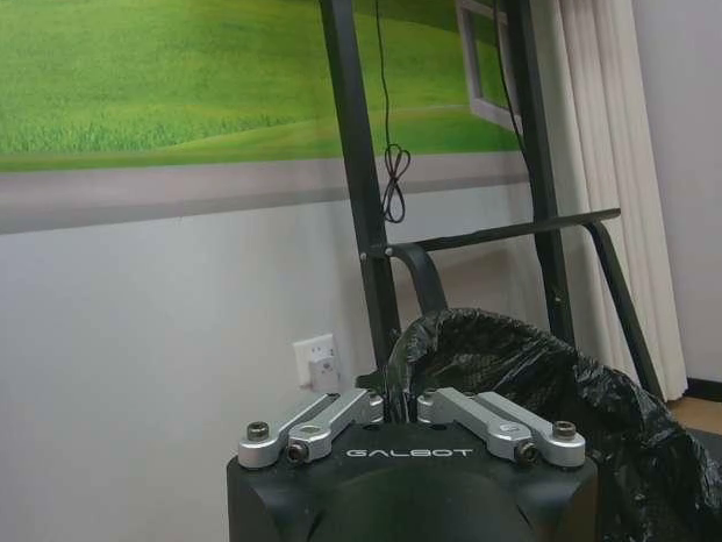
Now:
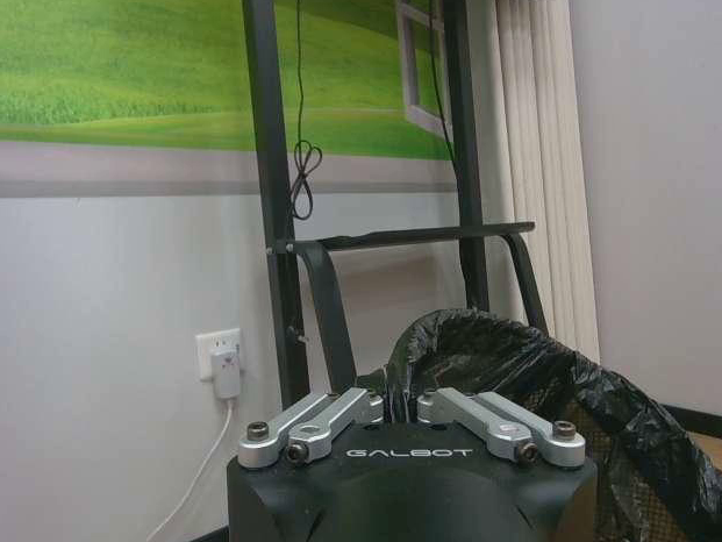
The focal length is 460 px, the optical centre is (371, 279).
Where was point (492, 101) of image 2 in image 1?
[559, 87]
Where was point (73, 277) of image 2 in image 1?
[181, 294]
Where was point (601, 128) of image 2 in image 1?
[671, 104]
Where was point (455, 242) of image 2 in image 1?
[529, 236]
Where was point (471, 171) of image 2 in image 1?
[544, 160]
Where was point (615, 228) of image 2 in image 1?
[691, 207]
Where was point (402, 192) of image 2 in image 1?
[473, 187]
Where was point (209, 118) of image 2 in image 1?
[291, 128]
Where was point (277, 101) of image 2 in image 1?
[362, 107]
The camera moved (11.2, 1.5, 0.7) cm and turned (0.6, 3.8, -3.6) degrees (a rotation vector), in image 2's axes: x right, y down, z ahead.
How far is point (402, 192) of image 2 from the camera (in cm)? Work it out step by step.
Match in image 1: (473, 187)
Lens distortion: small
Without the rotation = (473, 187) rotated by (-0.6, -3.8, 3.6) degrees = (447, 199)
Disparity in x = 447 - 402 = 45 px
Pixels from centre = 447 - 371 = 76 px
Depth = (focal length * move right - pixels from centre * move ahead) / disparity = (460 * 11.2 - 76 * 0.7) / 45 = (5152 - 53.2) / 45 = 5098.8 / 45 = 113.3 cm
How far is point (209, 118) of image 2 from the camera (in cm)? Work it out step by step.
Match in image 1: (291, 128)
Lens distortion: small
Without the rotation = (291, 128) rotated by (-0.6, -3.8, 3.6) degrees = (269, 126)
Disparity in x = 269 - 209 = 60 px
Pixels from centre = 269 - 371 = -102 px
Depth = (focal length * move right - pixels from centre * move ahead) / disparity = (460 * 11.2 - (-102) * 0.7) / 60 = (5152 - (-71.4)) / 60 = 5223.4 / 60 = 87.1 cm
